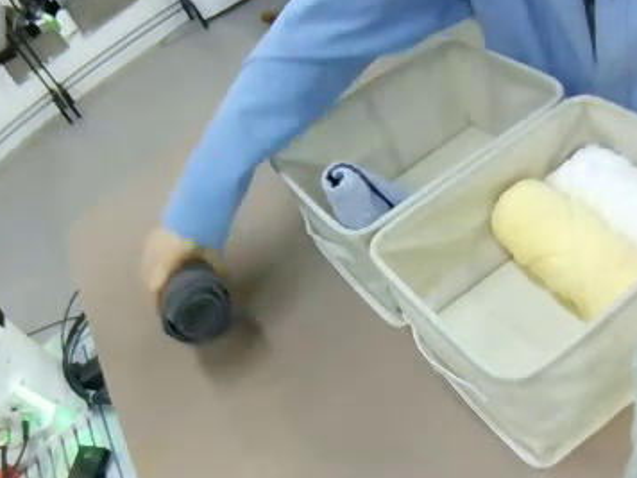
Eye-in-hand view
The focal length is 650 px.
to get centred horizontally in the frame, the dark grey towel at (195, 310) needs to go right.
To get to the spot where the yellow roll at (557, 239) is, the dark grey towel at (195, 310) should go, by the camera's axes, 36 cm right, 6 cm up and 12 cm back.
